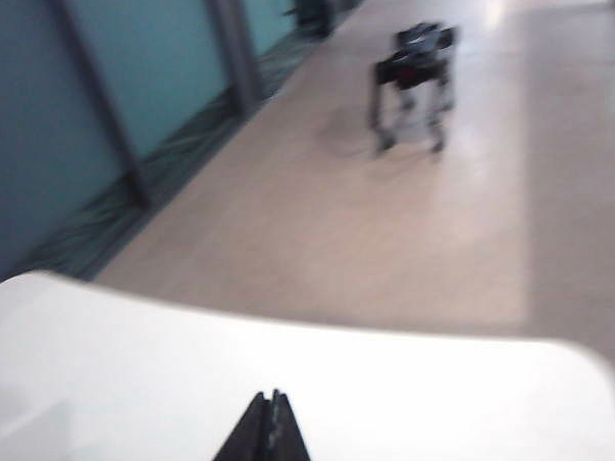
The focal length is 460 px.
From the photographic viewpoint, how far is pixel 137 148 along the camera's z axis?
202.5 centimetres

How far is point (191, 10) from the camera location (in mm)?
2235

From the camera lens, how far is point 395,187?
2.031 meters

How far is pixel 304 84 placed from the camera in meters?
3.184

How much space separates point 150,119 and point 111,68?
28.8 centimetres

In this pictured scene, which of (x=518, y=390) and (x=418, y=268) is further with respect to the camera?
(x=418, y=268)

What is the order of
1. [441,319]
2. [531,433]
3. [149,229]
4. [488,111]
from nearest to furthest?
1. [531,433]
2. [441,319]
3. [149,229]
4. [488,111]

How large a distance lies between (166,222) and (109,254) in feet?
0.903

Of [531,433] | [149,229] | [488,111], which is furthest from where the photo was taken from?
[488,111]

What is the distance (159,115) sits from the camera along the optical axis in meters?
2.132

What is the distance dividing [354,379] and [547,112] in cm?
239.8

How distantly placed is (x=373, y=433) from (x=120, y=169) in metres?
1.796

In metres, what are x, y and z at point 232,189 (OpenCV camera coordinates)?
(-0.361, -0.198, 2.226)

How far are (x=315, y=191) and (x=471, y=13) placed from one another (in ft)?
9.144

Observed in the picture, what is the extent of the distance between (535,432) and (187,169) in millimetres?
2201

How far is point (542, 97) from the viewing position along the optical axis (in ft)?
8.267

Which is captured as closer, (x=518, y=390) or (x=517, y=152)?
(x=518, y=390)

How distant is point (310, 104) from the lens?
2895 millimetres

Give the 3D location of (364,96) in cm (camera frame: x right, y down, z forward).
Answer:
(35.4, -83.1, 287.6)

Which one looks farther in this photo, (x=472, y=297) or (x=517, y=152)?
(x=517, y=152)

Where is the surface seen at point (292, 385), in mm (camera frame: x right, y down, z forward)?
(-14, 145, 436)

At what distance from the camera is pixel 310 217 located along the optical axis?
1948 millimetres

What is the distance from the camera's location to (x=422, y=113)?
2567 millimetres
